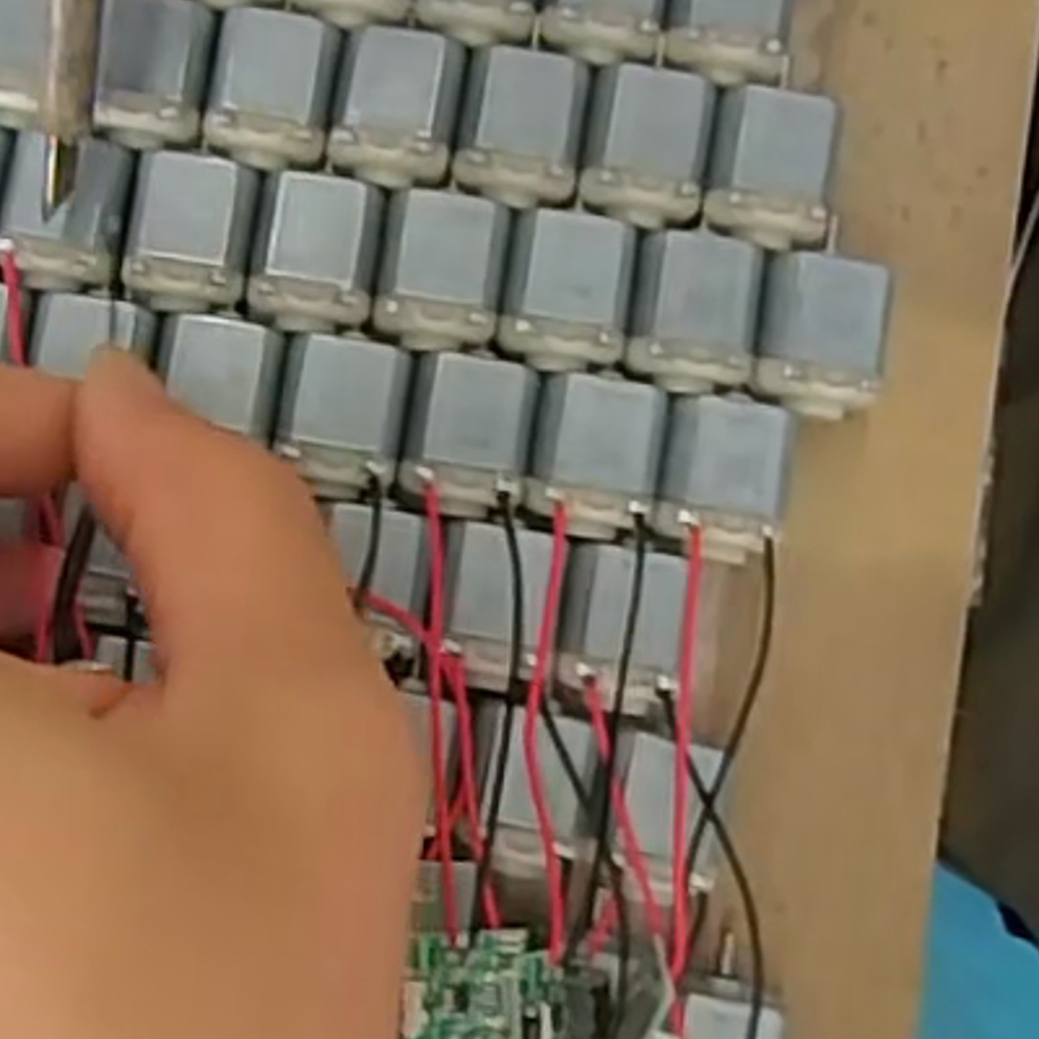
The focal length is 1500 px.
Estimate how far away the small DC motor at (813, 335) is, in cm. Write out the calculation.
Edge pixels: (822, 251), (822, 418)
Real size ≈ 2.6 cm
Size in the image = 418 − 251 = 167 px
Distance from the camera = focal length × real size ÷ size in the image = 1500 × 2.6 ÷ 167 = 23.4 cm
